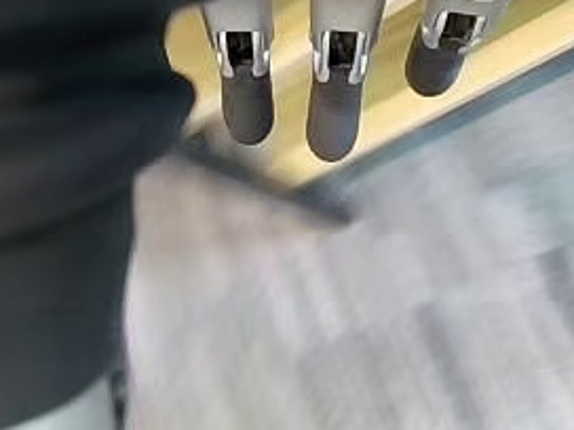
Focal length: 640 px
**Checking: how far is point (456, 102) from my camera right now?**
52.0 cm from the camera.

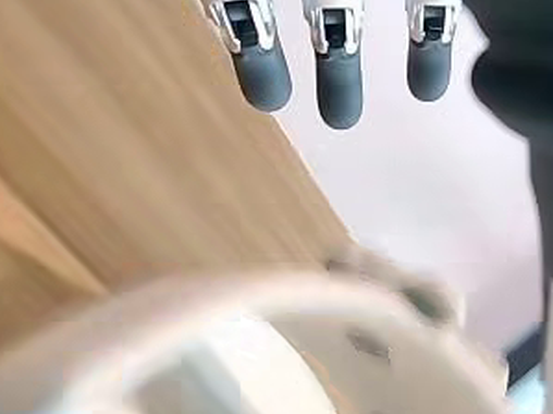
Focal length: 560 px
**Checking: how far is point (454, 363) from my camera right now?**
12.4 cm from the camera.

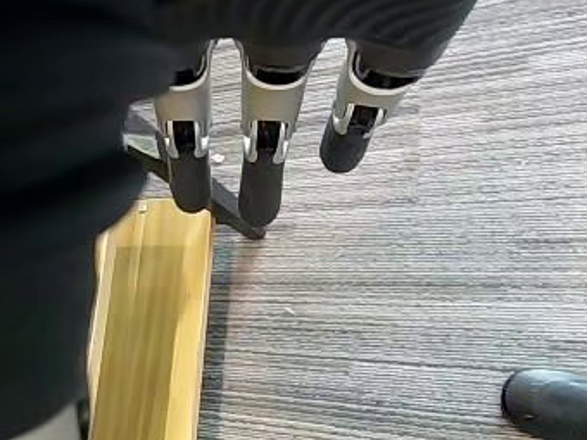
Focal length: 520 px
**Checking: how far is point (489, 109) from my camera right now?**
59.7 cm from the camera.

